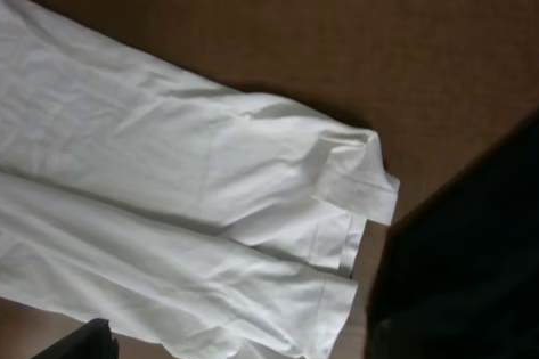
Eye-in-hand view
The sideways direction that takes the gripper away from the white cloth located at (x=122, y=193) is right.
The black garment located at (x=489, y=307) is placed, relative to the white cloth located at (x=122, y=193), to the right in this shot.
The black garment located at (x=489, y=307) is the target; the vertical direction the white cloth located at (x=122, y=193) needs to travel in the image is down.
